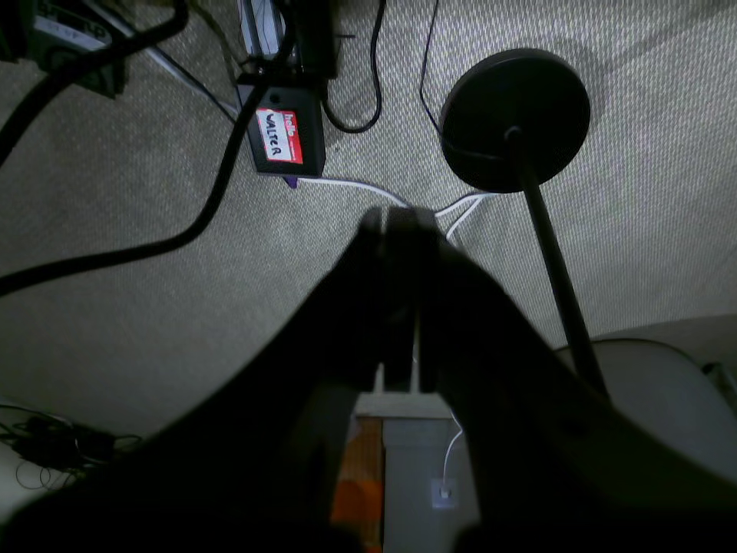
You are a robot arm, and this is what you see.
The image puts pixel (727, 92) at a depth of 56cm.
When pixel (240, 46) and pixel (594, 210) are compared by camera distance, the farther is pixel (594, 210).
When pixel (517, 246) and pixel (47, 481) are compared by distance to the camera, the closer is pixel (517, 246).
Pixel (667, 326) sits 100cm from the camera.
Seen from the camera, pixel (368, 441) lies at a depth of 156cm.
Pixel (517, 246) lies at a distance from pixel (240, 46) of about 57cm.
